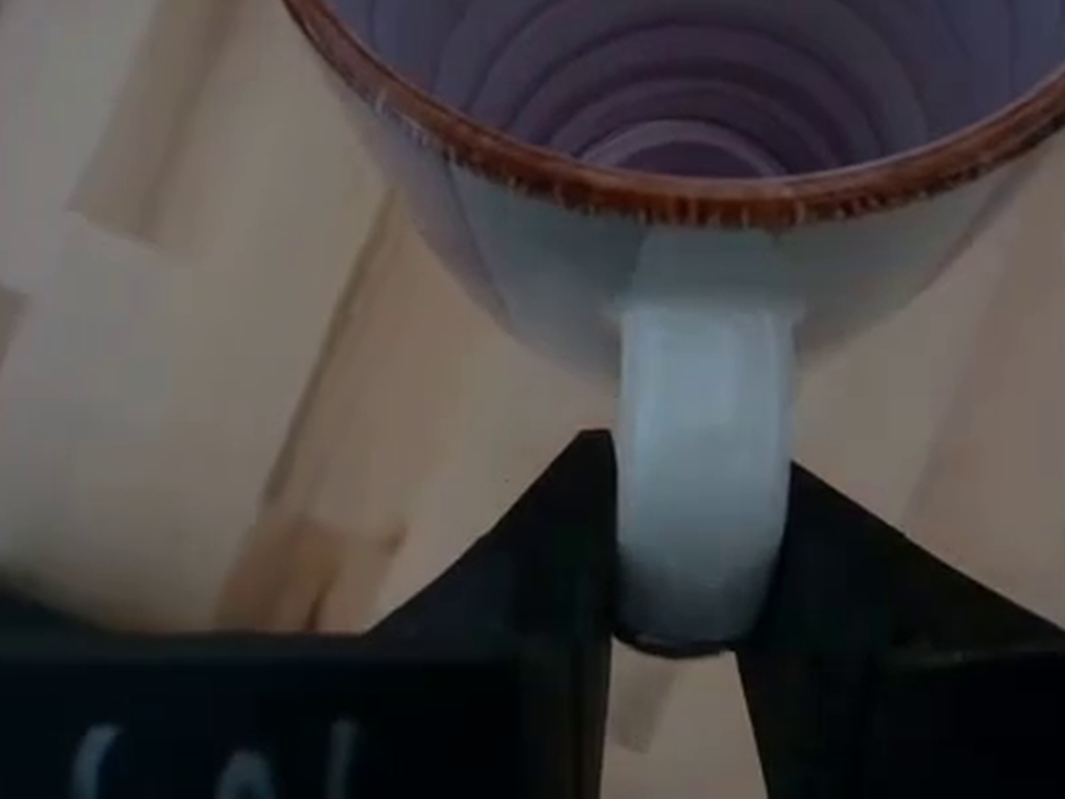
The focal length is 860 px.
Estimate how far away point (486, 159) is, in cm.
6.9
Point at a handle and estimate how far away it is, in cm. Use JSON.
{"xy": [707, 309], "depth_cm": 7.8}
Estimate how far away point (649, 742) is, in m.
0.264
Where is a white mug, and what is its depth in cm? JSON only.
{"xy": [713, 64], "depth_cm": 13.9}
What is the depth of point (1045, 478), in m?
0.272
